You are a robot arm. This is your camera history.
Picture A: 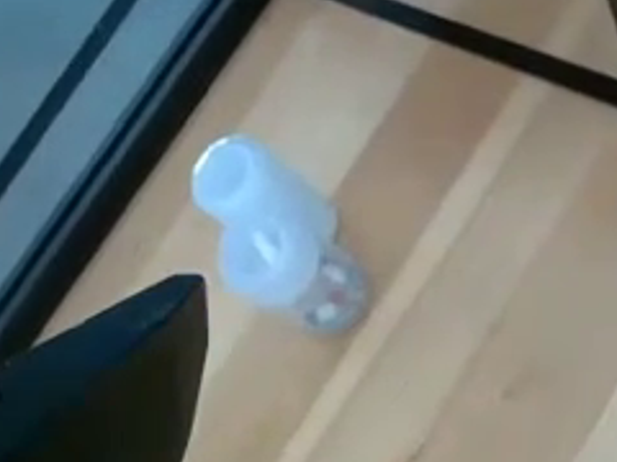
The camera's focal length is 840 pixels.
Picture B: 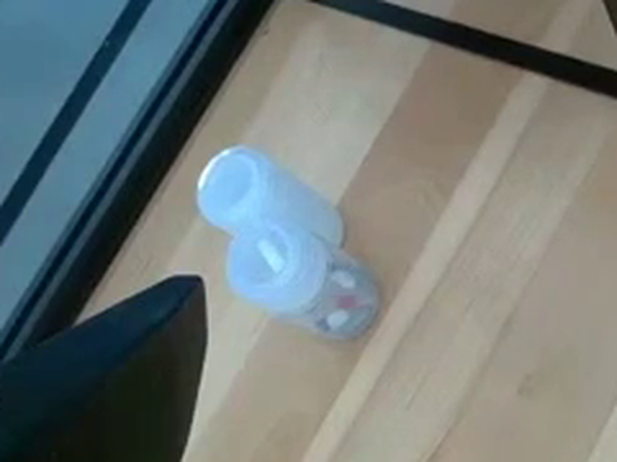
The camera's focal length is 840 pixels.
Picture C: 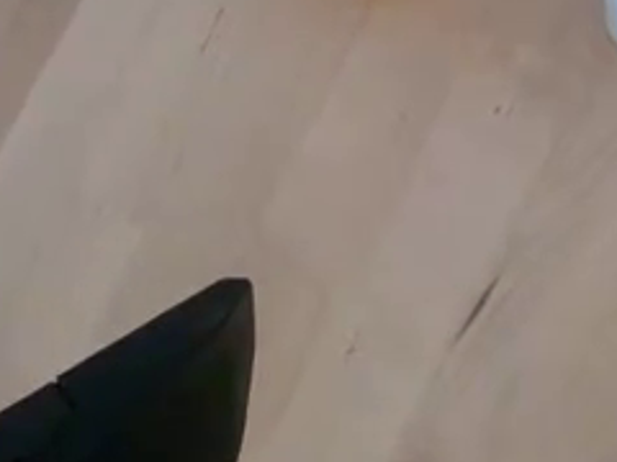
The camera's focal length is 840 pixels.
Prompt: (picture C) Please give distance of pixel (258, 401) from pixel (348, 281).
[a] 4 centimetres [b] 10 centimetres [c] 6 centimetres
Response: [c]

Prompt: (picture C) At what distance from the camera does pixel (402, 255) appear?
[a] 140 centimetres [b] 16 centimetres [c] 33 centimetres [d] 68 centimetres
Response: [c]

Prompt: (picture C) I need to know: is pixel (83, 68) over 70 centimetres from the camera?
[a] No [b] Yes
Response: [a]

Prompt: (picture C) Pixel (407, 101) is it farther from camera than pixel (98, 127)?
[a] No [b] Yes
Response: [a]

